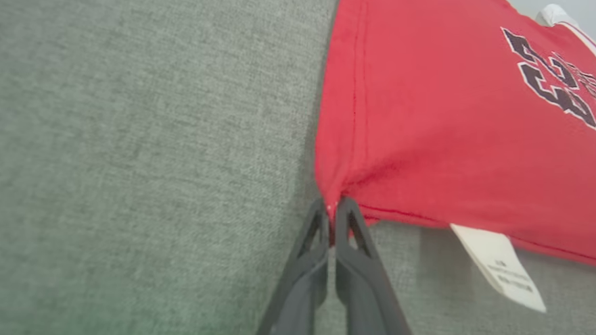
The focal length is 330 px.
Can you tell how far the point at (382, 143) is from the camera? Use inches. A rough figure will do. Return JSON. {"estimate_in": 5}
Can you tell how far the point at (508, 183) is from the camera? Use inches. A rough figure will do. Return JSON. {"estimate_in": 6}
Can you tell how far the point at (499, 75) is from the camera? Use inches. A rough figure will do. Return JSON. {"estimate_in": 8}
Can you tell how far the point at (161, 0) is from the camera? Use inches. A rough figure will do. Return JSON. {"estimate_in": 5}
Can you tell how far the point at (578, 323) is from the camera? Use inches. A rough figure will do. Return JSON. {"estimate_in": 5}
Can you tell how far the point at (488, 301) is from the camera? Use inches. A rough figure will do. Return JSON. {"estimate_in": 5}
